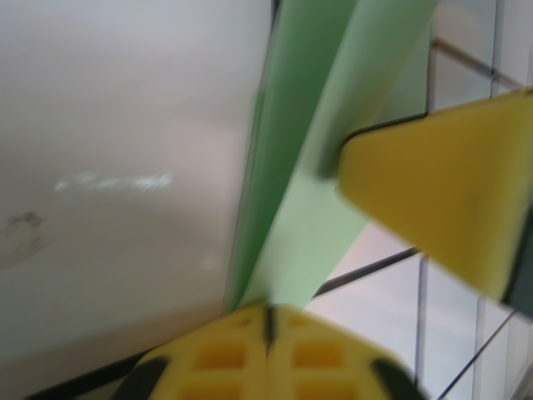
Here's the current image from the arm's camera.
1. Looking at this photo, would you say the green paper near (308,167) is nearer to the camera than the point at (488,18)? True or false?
True.
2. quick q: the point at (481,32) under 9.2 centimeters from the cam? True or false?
False.
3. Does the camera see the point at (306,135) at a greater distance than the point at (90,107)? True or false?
True.
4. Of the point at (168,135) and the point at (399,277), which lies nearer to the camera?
The point at (168,135).
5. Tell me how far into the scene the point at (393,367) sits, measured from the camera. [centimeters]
6.1 centimeters.
